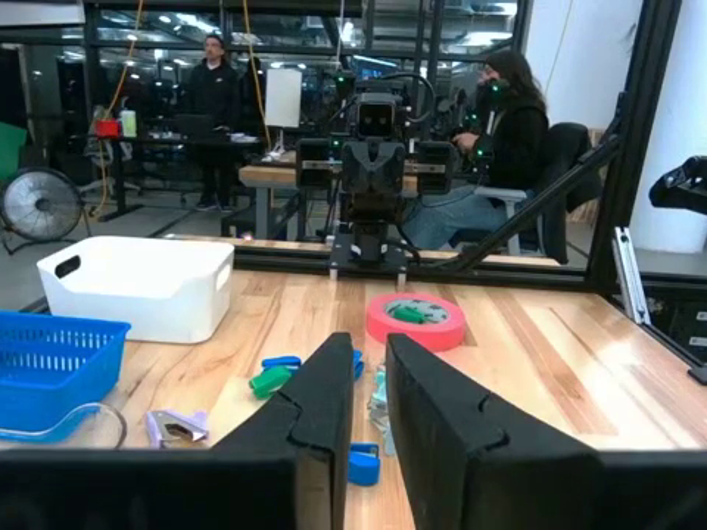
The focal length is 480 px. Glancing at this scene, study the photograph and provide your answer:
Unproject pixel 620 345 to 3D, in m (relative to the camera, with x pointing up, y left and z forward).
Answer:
(-0.097, -0.322, 0.590)

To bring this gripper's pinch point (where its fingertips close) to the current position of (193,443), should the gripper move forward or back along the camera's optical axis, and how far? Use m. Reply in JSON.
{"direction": "forward", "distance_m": 0.244}

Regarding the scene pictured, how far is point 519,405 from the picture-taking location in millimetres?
450

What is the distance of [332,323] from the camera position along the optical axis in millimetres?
592

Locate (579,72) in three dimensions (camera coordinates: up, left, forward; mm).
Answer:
(1775, -2078, 4508)

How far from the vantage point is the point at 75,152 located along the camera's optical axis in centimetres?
442.7

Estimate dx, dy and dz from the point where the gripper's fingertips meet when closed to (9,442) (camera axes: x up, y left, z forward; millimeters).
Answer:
(-116, 267, 236)

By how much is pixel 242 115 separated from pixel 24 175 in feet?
5.574

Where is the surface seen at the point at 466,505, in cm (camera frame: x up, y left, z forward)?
(-3.1, -1.5, 6.2)

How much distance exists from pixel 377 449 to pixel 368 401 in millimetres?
86

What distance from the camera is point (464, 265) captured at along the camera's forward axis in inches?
30.31

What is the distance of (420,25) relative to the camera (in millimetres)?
4638

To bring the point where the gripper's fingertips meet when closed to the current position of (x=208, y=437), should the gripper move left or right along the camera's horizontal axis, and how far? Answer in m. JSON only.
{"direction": "left", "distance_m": 0.119}

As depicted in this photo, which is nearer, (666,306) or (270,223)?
(666,306)

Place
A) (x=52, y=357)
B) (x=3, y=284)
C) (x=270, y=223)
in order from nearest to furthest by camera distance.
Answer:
(x=52, y=357)
(x=270, y=223)
(x=3, y=284)

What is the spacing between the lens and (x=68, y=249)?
1.852 feet

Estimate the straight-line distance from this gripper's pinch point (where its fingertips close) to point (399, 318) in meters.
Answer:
0.466

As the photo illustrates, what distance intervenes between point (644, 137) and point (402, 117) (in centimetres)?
36.6

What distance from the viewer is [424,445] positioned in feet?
0.254

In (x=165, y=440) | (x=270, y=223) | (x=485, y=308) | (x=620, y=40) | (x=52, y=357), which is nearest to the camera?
(x=165, y=440)

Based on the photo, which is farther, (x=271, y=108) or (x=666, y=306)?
(x=271, y=108)

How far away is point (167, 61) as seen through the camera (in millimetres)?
4271

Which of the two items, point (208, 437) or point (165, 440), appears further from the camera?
point (208, 437)

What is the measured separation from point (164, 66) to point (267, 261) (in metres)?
4.259

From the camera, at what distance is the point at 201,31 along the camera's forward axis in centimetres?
433.1

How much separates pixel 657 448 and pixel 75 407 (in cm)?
47.1

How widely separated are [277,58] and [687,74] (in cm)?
330.4
